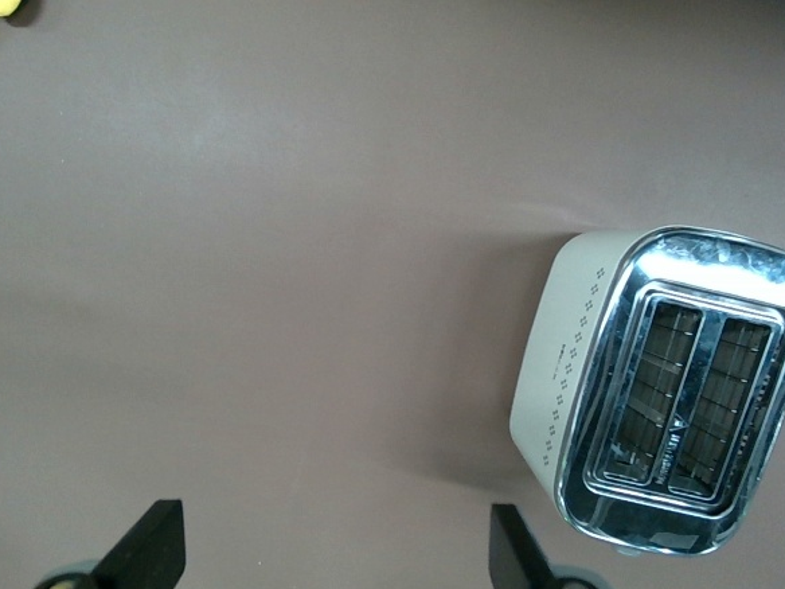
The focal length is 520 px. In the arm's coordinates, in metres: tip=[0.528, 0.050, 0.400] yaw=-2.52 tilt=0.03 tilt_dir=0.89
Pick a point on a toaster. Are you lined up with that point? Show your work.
Toaster: pixel (663, 359)
Going straight down, the gripper lands at: (373, 333)
Error right in the picture: about 0.227 m
Error up in the picture: about 0.000 m
Picture right, in the arm's axes = (cos(yaw), sin(yaw)) = (cos(-2.52), sin(-2.52)) = (-0.813, -0.582)
Picture up, in the arm's axes = (-sin(yaw), cos(yaw)) = (0.582, -0.813)
Move = error right * picture right + error up * picture up = 0.227 * (-0.813, -0.582) + 0.000 * (0.582, -0.813) = (-0.185, -0.132) m
Goal = tip + move = (0.528, 0.050) + (-0.185, -0.132) = (0.343, -0.082) m
Length of the move = sqrt((-0.185)^2 + (-0.132)^2) = 0.227 m
Lined up (within 0.02 m)? 0.227 >= 0.02, so no
